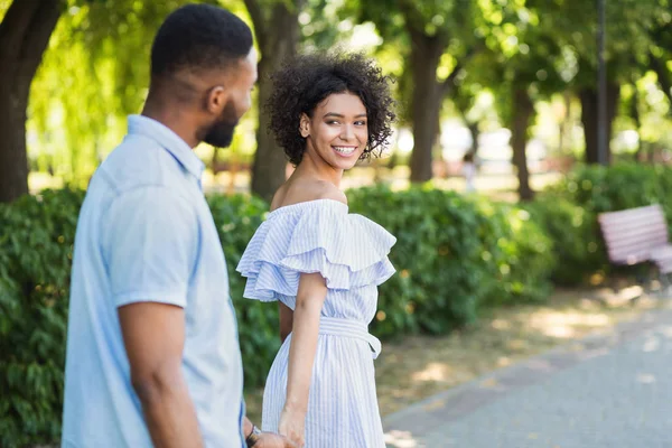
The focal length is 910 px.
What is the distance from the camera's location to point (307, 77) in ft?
9.55

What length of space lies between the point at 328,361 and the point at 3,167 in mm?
4868

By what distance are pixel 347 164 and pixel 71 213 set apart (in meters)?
3.24

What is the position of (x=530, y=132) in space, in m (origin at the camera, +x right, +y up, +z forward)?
(5.70, 2.68, 26.61)

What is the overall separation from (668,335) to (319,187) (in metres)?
7.24

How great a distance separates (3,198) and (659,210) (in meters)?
8.88

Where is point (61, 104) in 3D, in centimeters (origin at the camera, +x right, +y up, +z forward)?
(-386, 167, 1272)

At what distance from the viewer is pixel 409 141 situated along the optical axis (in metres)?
55.8

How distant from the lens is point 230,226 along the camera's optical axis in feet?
21.4

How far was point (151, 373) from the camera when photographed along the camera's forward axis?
1.69m

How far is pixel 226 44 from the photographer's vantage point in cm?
186

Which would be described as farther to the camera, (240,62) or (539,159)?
(539,159)

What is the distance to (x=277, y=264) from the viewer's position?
273cm

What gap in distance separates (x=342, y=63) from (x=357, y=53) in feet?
0.79

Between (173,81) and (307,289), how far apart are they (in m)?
0.93

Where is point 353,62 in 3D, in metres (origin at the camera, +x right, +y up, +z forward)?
(0.06, 0.53, 2.98)

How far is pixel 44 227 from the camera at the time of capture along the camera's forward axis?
5512 mm

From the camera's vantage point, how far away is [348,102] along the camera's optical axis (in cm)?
288

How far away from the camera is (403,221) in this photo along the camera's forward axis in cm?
843

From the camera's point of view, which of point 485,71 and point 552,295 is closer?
point 552,295

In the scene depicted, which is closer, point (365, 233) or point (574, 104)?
point (365, 233)

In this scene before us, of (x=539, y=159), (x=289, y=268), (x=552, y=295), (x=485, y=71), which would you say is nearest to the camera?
(x=289, y=268)

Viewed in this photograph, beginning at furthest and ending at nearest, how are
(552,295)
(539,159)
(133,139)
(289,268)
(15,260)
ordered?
(539,159) > (552,295) > (15,260) > (289,268) > (133,139)
